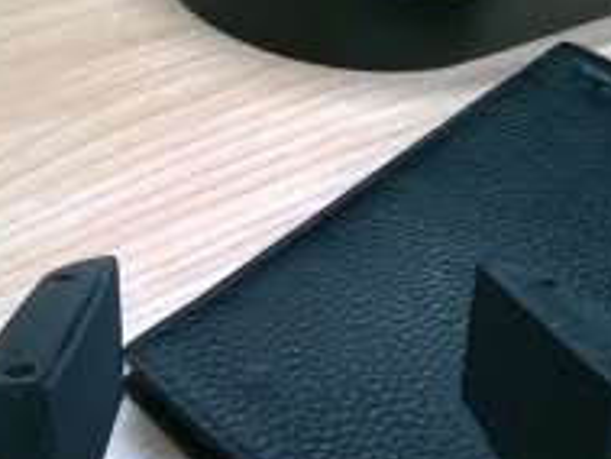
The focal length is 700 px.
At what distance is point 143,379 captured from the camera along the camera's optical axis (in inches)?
5.40

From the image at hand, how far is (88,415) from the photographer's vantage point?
0.081 m

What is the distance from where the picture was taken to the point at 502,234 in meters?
0.181

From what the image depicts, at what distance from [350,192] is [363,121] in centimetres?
4.9

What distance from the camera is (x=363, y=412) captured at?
12.8cm

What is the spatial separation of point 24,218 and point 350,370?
0.308 ft

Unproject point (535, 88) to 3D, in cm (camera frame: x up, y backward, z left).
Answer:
(4.3, -22.9, -7.0)

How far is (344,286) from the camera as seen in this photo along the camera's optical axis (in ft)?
0.530

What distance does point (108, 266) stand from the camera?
95 millimetres

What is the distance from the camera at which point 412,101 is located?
0.240m

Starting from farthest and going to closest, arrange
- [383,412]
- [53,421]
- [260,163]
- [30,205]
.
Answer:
[260,163] > [30,205] > [383,412] > [53,421]

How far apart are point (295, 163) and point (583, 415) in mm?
142

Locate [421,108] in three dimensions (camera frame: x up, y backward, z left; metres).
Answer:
(0.039, -0.237, -0.037)

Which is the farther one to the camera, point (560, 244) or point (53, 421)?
point (560, 244)

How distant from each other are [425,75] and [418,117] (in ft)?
0.085

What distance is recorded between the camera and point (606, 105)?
227mm

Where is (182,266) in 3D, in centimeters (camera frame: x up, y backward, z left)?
(-0.9, -17.1, 3.1)

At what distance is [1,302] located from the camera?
0.506 feet

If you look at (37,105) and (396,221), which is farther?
(37,105)

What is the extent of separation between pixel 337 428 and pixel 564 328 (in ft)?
0.174

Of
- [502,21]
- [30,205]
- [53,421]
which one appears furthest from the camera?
[502,21]

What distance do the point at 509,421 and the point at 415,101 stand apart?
165mm

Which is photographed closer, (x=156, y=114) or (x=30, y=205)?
(x=30, y=205)
